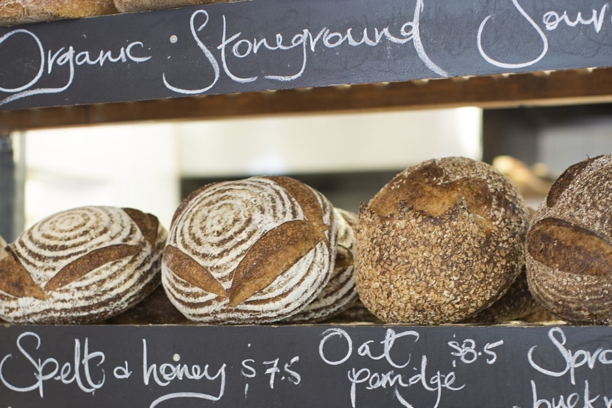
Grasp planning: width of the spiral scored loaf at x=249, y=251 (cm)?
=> around 20.8 cm
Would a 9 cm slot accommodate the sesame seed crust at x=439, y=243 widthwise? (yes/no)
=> no
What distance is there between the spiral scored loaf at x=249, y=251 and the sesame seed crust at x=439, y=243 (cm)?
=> around 21.3 cm
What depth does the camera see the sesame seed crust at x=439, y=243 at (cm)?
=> around 108.4 cm
